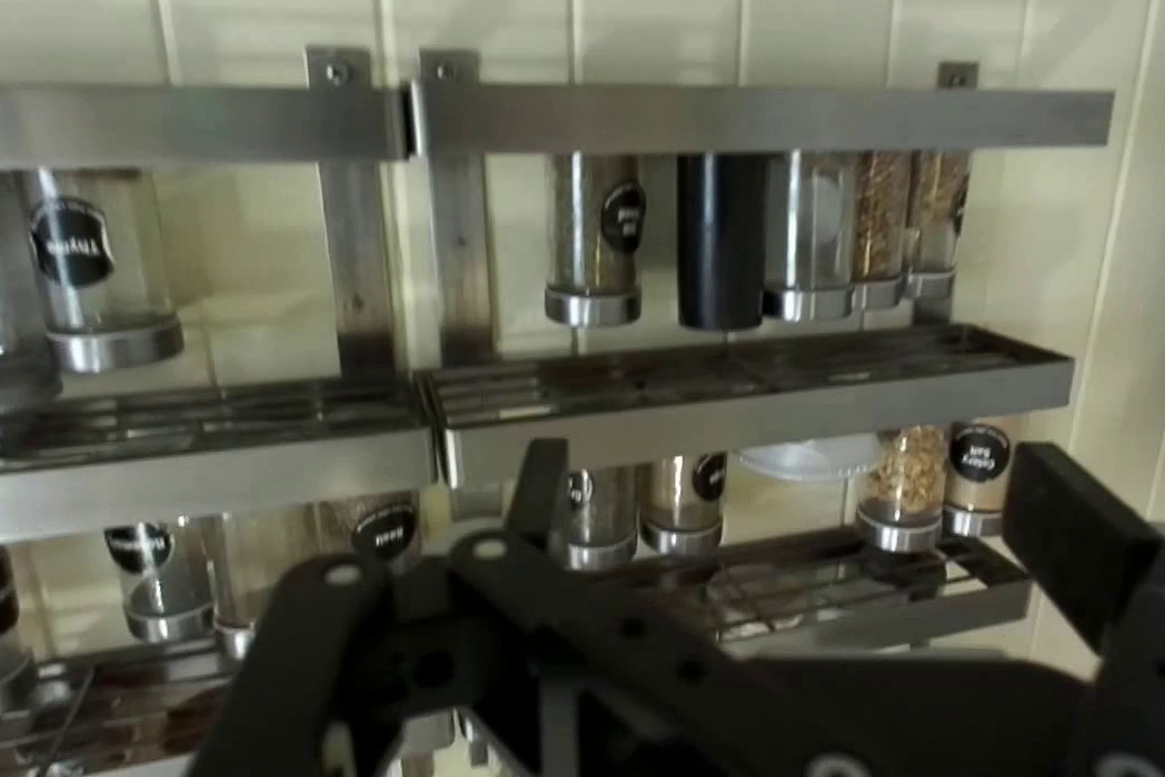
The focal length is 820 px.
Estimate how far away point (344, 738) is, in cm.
8.4
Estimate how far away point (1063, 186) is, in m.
0.471
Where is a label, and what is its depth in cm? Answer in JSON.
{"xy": [68, 219], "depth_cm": 28.2}
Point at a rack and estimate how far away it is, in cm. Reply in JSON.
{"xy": [640, 406], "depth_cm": 33.8}
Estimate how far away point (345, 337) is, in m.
0.369
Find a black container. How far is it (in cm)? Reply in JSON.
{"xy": [719, 178], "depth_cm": 32.6}
